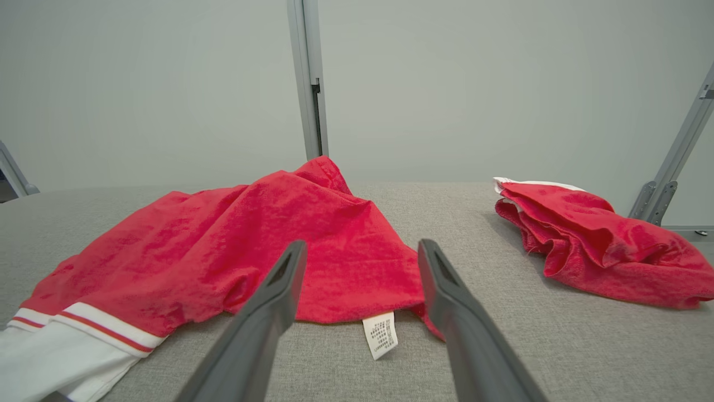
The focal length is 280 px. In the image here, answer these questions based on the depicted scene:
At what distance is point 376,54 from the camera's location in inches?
26.27

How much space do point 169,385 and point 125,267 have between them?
0.336 ft

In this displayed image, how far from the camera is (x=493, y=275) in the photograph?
0.260 metres

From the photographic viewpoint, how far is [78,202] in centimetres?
42.5

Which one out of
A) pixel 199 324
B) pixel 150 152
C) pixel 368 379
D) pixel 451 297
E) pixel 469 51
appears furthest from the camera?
pixel 150 152

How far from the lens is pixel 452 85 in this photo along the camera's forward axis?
695 millimetres

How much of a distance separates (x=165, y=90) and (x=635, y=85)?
1225mm

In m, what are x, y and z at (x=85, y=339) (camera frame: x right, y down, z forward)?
(-0.180, 0.077, 0.177)

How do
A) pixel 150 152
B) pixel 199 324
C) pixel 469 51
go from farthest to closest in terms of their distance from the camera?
pixel 150 152 > pixel 469 51 > pixel 199 324

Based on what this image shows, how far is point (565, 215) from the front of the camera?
24.8 centimetres

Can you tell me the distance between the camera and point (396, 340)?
186 mm

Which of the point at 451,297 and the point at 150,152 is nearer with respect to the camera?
the point at 451,297

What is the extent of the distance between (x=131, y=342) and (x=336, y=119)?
0.684 meters

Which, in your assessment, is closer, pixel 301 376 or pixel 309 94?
pixel 301 376

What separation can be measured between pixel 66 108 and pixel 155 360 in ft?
3.292

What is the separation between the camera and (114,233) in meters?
0.239

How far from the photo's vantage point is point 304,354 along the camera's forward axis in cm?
19.7

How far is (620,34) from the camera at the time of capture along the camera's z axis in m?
0.613

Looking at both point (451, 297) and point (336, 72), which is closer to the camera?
point (451, 297)

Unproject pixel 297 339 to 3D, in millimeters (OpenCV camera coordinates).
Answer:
(-44, 86, 206)

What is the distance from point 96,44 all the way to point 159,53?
171 mm

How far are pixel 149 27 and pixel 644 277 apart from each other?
101.0 cm

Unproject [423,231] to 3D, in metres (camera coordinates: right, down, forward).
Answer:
(0.078, 0.009, 0.321)
